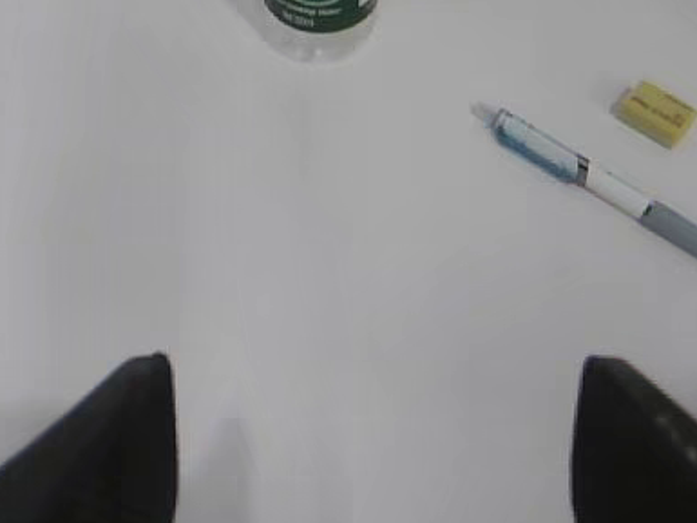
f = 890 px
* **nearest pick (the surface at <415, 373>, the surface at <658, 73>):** the surface at <415, 373>
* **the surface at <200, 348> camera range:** 370 mm
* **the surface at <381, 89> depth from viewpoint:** 442 mm
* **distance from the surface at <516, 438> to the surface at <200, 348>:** 132 mm
